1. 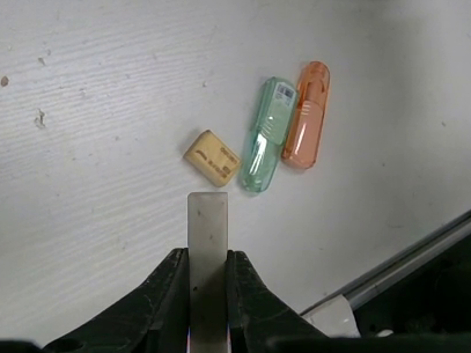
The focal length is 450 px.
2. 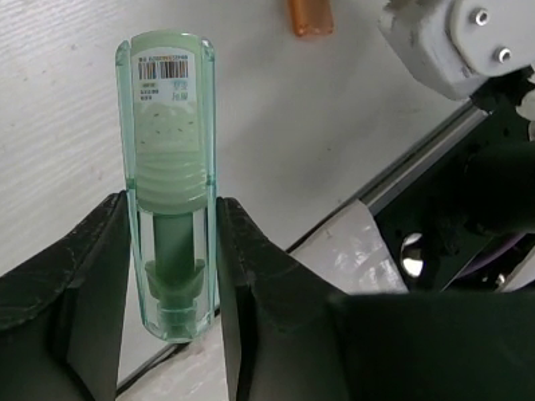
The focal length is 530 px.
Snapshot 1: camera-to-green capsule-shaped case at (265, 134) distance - 31.5 centimeters.
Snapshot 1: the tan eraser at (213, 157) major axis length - 3.6 centimeters.
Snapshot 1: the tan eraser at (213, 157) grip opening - 2.4 centimeters.
